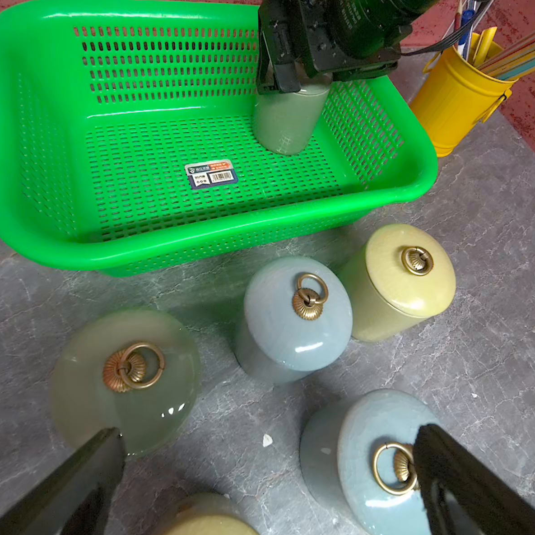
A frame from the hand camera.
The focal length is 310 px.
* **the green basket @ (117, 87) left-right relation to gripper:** left
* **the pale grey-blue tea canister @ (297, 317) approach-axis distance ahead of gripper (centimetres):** 10.5
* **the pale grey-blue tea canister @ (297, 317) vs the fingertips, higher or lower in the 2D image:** higher
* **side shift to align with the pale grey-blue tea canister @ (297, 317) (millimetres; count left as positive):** -19
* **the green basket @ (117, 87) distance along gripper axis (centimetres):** 32.5
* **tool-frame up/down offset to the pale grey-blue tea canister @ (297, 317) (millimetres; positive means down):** 30
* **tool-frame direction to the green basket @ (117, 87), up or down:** up
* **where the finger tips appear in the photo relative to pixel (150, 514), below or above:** above
